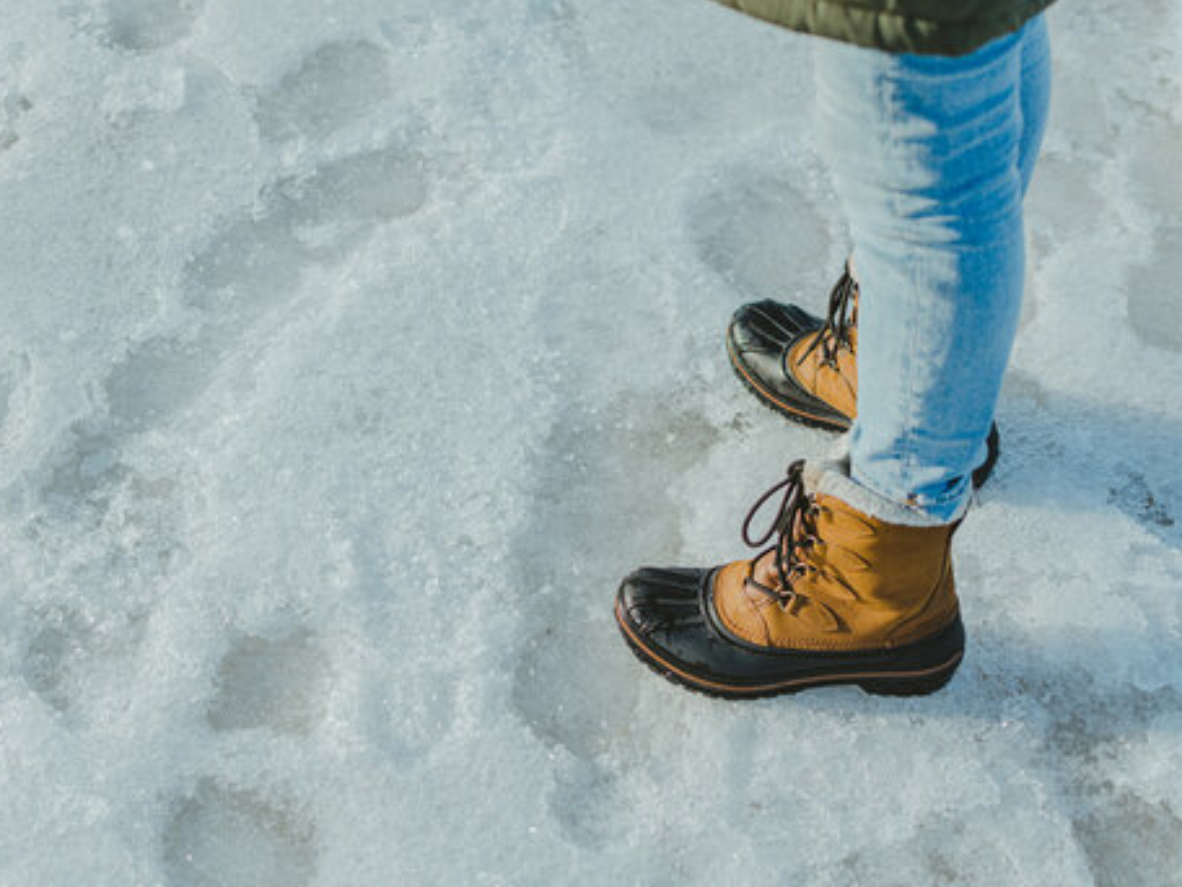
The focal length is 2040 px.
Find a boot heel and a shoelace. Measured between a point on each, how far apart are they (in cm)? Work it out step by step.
Boot heel: at (908, 683), depth ≈ 168.8 cm
Shoelace: at (784, 532), depth ≈ 166.6 cm
Offset across the image ≈ 16.5 cm
Depth offset = 168.8 − 166.6 = 2.2 cm
Distance = √(offset across the image² + depth offset²) = √(16.5² + 2.2²) = 16.6 cm
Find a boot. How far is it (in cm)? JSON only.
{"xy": [807, 600], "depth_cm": 166.5}
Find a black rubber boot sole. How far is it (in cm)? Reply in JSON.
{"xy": [760, 665], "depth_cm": 168.8}
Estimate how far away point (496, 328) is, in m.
1.986
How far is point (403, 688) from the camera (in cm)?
171.7
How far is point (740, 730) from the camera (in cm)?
169.5
